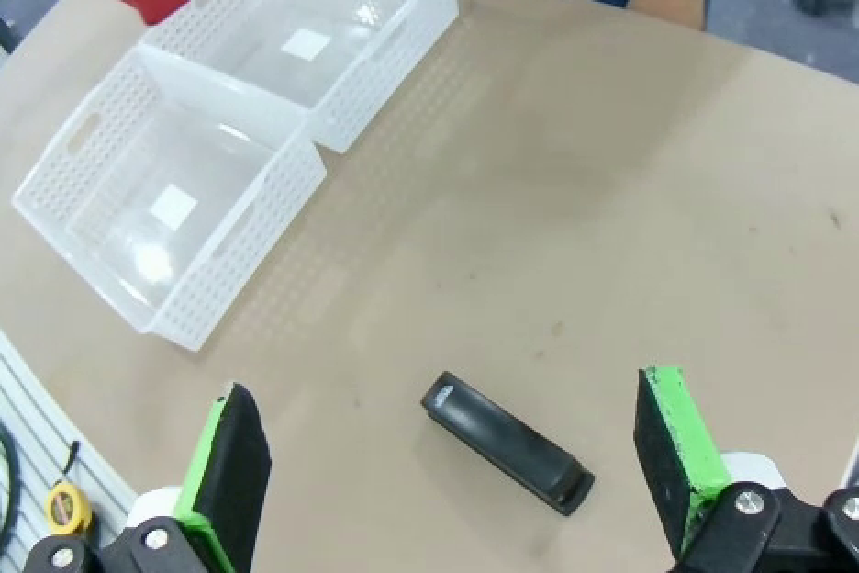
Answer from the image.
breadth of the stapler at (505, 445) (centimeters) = 3.2
